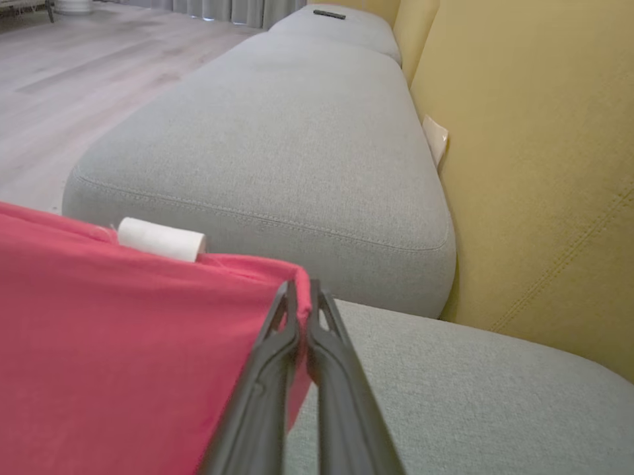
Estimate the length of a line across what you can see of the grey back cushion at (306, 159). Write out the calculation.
Real size ≈ 50.9 cm
Endpoints: (139, 109), (444, 200)
Size in the image = √((444 - 139)² + (200 - 109)²) = 318 px
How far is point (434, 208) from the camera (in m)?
0.467
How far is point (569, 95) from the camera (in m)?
0.327
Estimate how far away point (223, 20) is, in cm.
297.7
